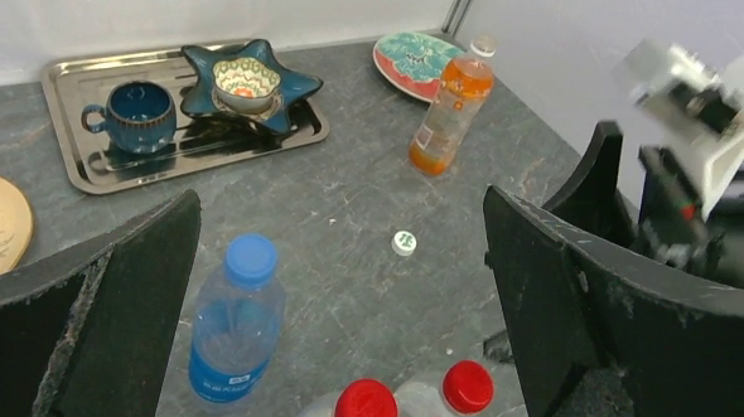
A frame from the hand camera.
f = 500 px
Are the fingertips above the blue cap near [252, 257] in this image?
Yes.
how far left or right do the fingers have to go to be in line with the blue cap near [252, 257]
Left 5.8cm.
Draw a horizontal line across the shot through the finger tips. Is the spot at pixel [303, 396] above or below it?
Below.
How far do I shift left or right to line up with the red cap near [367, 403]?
Right 1.2cm.
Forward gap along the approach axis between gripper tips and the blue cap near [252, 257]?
5.9cm.
